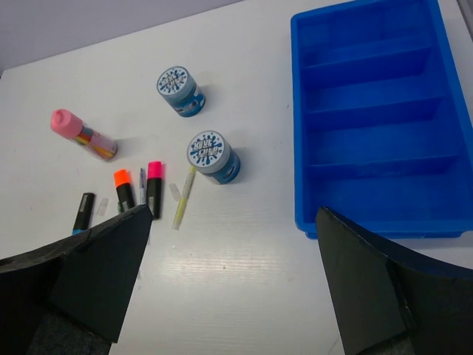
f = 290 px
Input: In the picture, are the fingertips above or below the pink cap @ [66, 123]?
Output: In the picture, the fingertips are below the pink cap @ [66, 123].
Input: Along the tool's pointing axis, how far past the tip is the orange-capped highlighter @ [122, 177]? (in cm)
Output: It's 25.6 centimetres.
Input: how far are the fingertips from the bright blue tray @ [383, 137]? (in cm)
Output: That's about 35.4 centimetres.
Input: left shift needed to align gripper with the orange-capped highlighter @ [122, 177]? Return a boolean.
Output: True
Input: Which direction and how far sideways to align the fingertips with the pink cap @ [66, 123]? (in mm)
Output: For the pink cap @ [66, 123]: 285 millimetres left.
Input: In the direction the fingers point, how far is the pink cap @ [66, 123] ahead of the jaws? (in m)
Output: Still 0.284 metres.
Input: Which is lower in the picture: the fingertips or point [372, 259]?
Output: In the picture, point [372, 259] appears lower than the fingertips.
